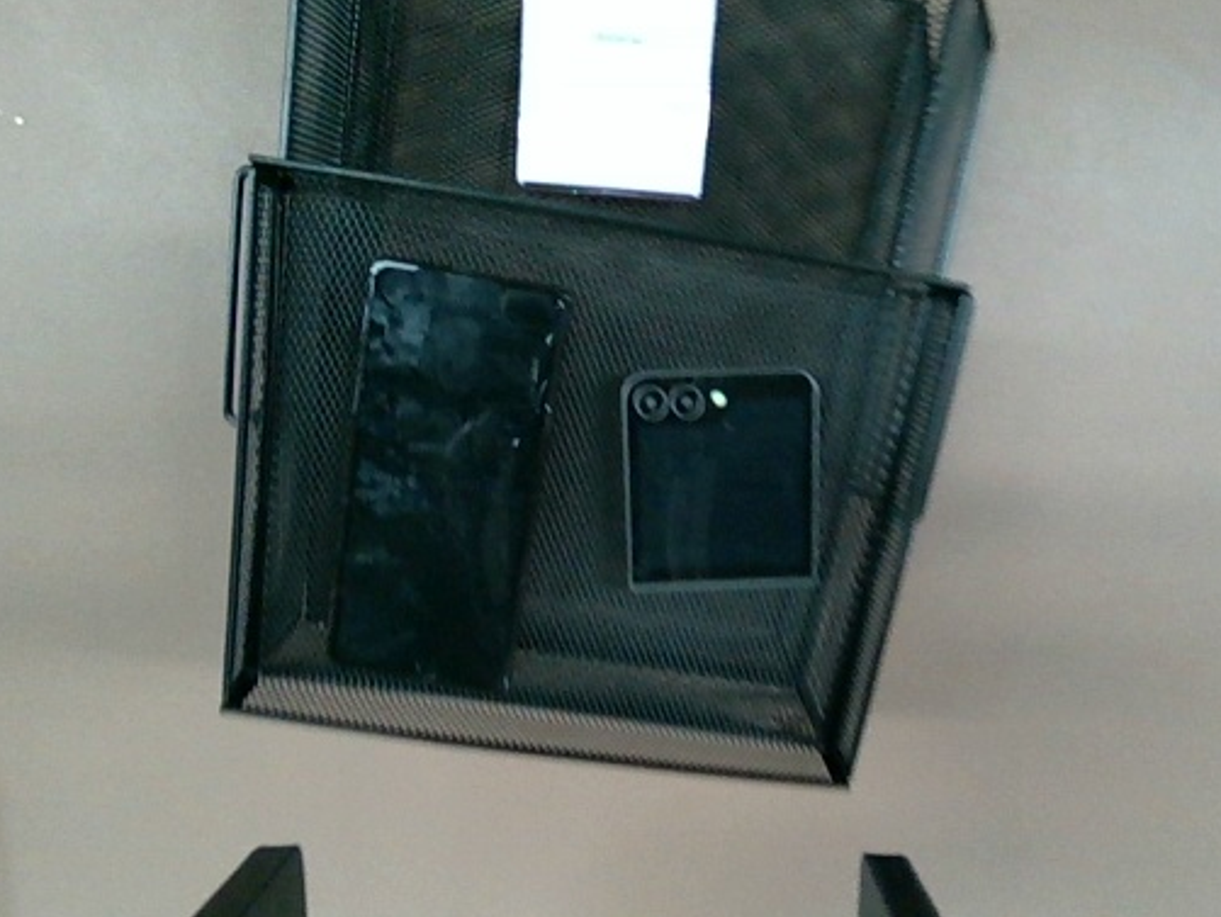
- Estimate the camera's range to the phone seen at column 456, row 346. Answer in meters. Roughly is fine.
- About 0.34 m
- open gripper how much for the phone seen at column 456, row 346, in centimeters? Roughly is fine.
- About 7 cm
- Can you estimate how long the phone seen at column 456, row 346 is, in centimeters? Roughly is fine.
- About 15 cm
